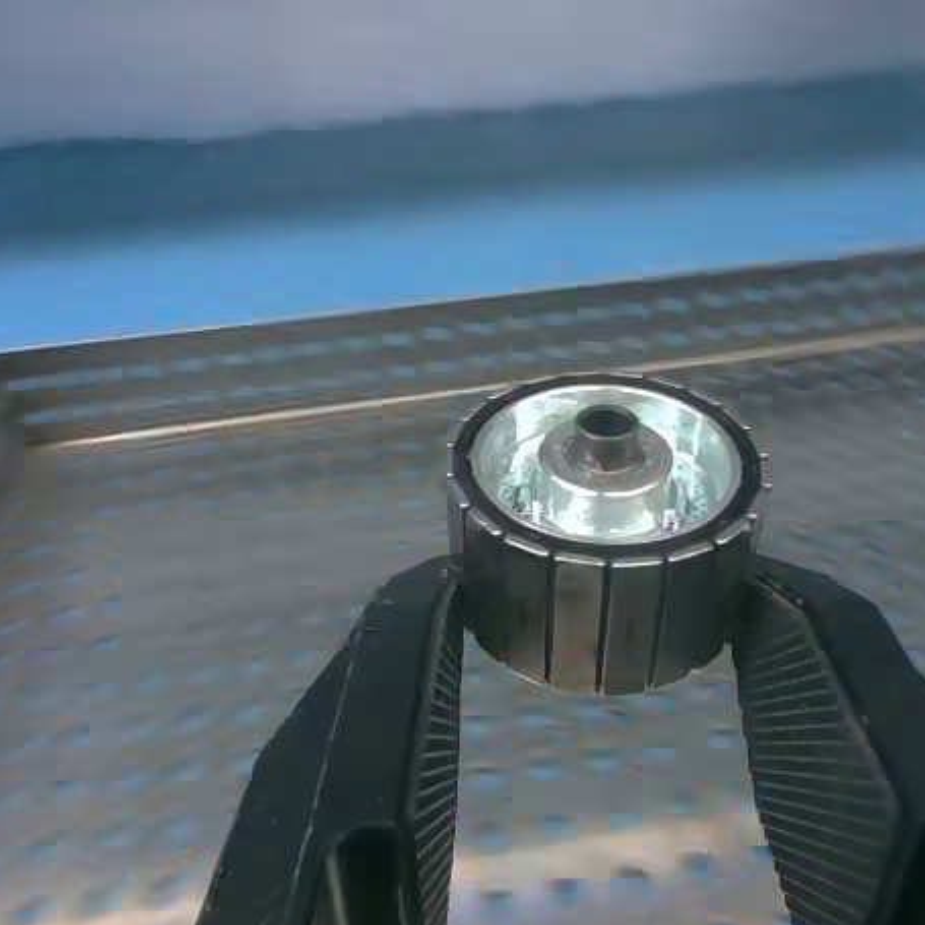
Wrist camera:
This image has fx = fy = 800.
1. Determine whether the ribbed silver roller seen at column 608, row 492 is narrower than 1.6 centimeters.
Nope
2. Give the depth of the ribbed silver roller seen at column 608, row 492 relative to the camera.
87 millimeters
